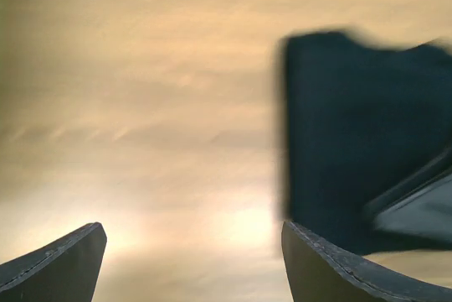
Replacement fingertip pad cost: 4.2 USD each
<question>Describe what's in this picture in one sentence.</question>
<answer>A blurry view of a dark piece of fabric, maybe a garment, lying on a light wood-look surface, with two gripper fingers at the bottom edge.</answer>
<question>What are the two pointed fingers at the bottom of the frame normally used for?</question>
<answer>They're for gripping and picking things up.</answer>
<question>Should the end effector go left or right so it's aligned with the black t-shirt at pixel column 354, row 130?</question>
<answer>right</answer>
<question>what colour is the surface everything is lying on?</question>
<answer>It's a light tan, wood-like colour.</answer>
<question>How far does the hand have to reach forward to get level with the black t-shirt at pixel column 354, row 130? I need it in mm.</question>
<answer>about 204 mm</answer>
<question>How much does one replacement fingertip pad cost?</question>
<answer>One pad costs 4.2 USD.</answer>
